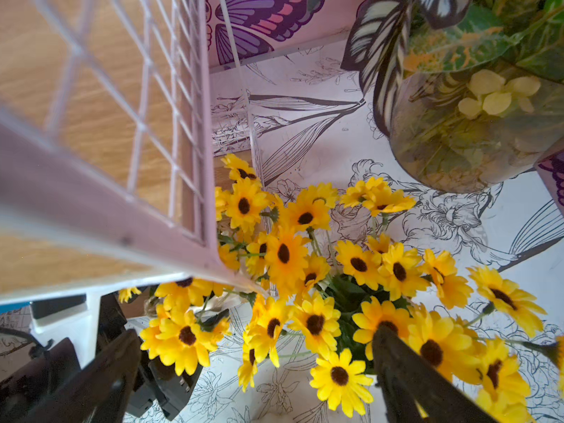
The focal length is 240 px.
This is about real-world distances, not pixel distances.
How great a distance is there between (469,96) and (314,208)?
0.483 ft

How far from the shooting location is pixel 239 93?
386mm

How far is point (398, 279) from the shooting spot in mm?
174

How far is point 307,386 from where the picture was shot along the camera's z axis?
0.861 ft

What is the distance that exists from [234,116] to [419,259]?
0.312 metres

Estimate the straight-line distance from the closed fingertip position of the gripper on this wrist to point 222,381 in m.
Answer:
0.223

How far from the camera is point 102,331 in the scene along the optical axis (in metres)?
0.176

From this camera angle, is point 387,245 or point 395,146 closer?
point 387,245

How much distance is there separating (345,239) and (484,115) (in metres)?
0.166

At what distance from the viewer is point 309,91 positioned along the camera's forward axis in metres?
0.376

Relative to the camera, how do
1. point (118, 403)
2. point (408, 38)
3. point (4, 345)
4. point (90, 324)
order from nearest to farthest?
point (118, 403) < point (408, 38) < point (90, 324) < point (4, 345)

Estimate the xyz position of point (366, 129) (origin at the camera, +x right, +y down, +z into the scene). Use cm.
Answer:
(11.6, -10.8, 34.9)

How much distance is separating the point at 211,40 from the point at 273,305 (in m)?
0.412

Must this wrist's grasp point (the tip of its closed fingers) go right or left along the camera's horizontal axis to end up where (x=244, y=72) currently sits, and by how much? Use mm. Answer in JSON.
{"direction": "left", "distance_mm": 56}

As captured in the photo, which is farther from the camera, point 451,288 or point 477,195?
point 477,195

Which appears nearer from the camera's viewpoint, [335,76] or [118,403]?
[118,403]

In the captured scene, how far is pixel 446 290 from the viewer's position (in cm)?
16.6

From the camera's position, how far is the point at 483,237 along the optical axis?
11.75 inches

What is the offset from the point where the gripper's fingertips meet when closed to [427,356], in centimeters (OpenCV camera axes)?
(8.3, 1.9, 3.5)

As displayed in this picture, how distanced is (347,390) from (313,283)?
0.206 ft

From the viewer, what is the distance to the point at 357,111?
35.9 cm

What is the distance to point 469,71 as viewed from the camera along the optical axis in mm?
194

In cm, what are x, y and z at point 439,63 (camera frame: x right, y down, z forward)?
(8.4, -7.4, 13.7)

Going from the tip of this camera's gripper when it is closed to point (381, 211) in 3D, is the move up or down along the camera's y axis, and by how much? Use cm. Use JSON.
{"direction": "up", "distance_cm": 4.9}

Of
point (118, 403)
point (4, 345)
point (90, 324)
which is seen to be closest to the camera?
point (118, 403)

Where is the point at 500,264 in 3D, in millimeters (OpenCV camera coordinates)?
(236, 53, 289)

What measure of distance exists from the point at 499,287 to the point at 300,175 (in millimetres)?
225
